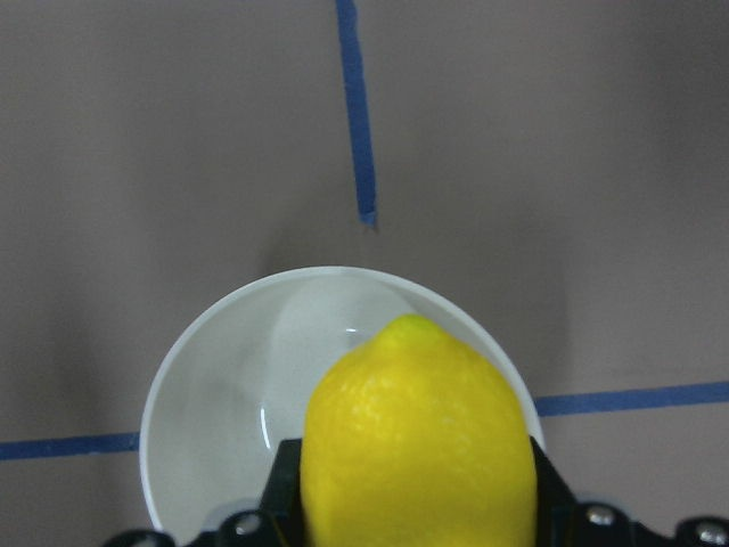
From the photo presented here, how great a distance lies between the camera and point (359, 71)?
0.253 meters

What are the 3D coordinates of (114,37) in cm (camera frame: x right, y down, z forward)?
(-12.5, -11.7, 26.2)

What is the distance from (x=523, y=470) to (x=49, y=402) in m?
0.261

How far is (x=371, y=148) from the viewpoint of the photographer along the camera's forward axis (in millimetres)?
255

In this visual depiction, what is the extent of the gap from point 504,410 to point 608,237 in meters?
0.151

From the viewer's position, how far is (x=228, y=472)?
245mm

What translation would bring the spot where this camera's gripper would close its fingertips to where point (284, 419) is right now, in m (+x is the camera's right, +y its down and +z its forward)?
(-0.053, 0.016, 0.107)

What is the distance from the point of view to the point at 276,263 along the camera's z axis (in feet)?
0.869

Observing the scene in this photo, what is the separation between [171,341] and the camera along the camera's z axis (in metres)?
0.274

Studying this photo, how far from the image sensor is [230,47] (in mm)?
257

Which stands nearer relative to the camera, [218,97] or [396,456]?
[396,456]

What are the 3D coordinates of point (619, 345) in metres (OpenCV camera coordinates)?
(0.121, 0.035, 0.253)

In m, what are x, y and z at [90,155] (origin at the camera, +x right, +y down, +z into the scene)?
(-0.140, -0.060, 0.268)

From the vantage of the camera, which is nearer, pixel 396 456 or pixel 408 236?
pixel 396 456

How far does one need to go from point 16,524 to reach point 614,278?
1.127 feet

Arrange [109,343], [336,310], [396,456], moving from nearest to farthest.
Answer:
[396,456], [336,310], [109,343]

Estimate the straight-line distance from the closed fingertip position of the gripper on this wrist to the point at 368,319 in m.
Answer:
0.101

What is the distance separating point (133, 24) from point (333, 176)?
0.406 ft

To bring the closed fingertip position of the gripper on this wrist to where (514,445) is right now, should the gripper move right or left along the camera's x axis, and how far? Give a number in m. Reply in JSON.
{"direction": "right", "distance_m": 0.024}

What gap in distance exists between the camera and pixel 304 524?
129mm

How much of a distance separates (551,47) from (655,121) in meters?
0.059

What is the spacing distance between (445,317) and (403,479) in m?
0.086

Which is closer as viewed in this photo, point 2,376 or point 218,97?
point 218,97

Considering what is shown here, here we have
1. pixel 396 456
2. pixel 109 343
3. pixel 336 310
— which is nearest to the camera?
pixel 396 456

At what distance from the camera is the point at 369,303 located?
0.821 feet

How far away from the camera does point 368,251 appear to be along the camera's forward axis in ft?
0.853

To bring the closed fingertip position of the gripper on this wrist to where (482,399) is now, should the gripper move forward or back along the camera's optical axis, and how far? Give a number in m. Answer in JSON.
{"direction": "back", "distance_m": 0.031}
